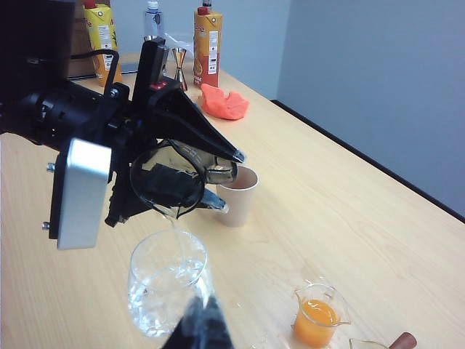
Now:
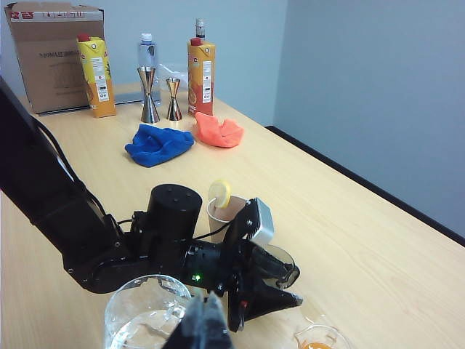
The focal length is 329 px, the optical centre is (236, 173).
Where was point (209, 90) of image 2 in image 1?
[215, 61]
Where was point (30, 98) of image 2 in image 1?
hidden
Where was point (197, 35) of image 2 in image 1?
[204, 4]
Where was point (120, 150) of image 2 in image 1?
hidden
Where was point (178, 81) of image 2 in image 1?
[184, 51]
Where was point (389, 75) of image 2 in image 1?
[396, 49]
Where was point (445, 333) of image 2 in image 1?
[434, 296]
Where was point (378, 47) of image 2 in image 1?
[387, 20]
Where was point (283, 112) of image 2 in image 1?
[287, 85]
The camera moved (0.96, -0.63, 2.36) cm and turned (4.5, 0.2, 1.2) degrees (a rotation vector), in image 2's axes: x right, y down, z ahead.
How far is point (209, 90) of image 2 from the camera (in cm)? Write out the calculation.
Match in image 1: (215, 61)
Lens distortion: small
Corrected for the turn = (215, 61) rotated by (-4.5, -0.2, -1.2) degrees = (212, 90)
Shift in x = 212 - 209 = 3 px, too small to triangulate
Depth ≈ 106.2 cm
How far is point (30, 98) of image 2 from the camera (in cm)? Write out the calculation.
Match in image 1: hidden, so can't triangulate
Depth ≈ 100.2 cm
